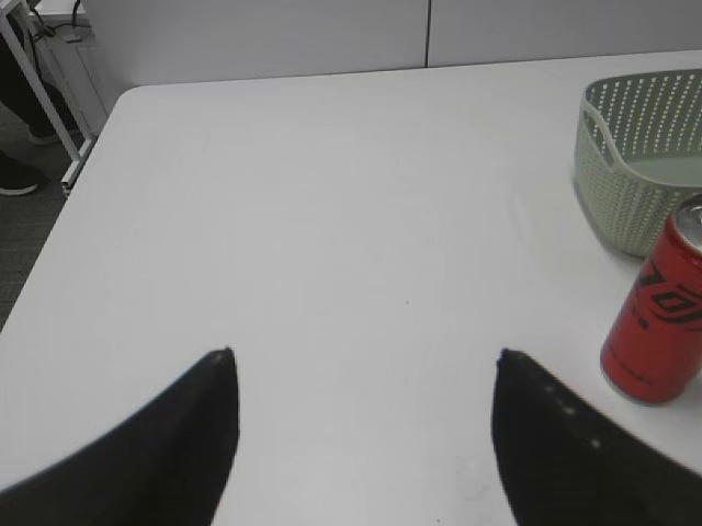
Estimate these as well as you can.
The z-distance from the camera to pixel (668, 346) is 12.3 inches.
The z-distance from the camera to the basket at (636, 197) is 15.8 inches.
The z-distance from the camera to the cola at (657, 318) is 12.0 inches.
The z-distance from the camera to pixel (127, 368) is 15.5 inches.
The z-distance from the camera to pixel (77, 505) is 2.5 inches.
The z-distance from the camera to pixel (596, 273) is 18.0 inches.
